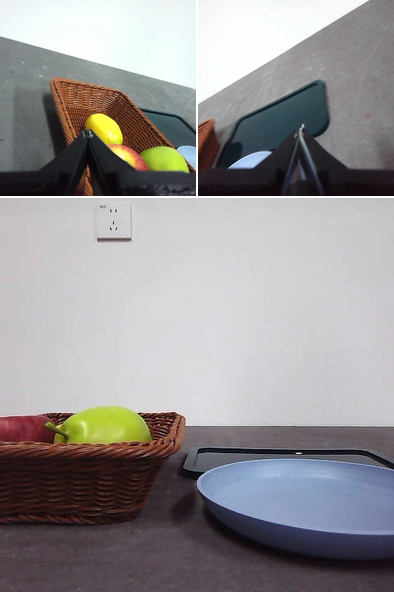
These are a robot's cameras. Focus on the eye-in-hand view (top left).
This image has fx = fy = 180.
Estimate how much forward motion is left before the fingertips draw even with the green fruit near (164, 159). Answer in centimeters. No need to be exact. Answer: approximately 10 centimeters
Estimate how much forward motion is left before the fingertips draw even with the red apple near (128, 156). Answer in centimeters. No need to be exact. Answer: approximately 9 centimeters
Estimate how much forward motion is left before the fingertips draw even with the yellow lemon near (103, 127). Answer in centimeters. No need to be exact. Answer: approximately 16 centimeters
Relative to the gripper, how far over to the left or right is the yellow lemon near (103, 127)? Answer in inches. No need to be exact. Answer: right: 1 inch
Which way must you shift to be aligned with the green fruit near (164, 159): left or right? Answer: right
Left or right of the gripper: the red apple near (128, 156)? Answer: right
